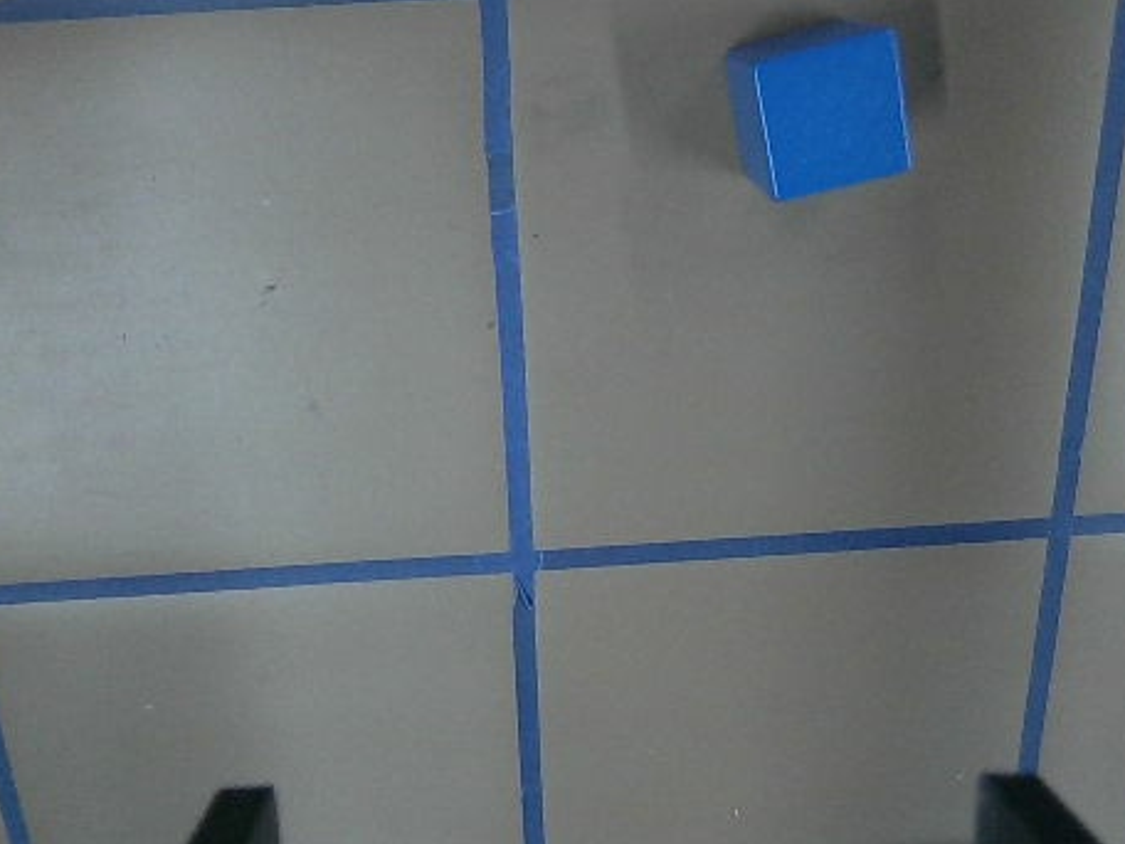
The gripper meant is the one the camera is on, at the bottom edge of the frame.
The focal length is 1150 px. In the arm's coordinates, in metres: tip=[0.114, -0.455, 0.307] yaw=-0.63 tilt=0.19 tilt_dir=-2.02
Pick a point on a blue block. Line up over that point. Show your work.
Blue block: pixel (817, 95)
Going straight down, the gripper lands at: (537, 308)
Error right in the image ~ 0.095 m
Error up in the image ~ 0.083 m
Image right, in the arm's axes = (cos(yaw), sin(yaw)) = (cos(-0.63), sin(-0.63)) = (0.808, -0.589)
Image up, in the arm's axes = (-sin(yaw), cos(yaw)) = (0.589, 0.808)
Move = error right * image right + error up * image up = 0.095 * (0.808, -0.589) + 0.083 * (0.589, 0.808) = (0.126, 0.011) m
Target = tip + move = (0.114, -0.455) + (0.126, 0.011) = (0.240, -0.444) m
Distance to move = sqrt(0.126**2 + 0.011**2) = 0.126 m
Lined up to begin with (within 0.02 m)? 0.126 >= 0.02, so no
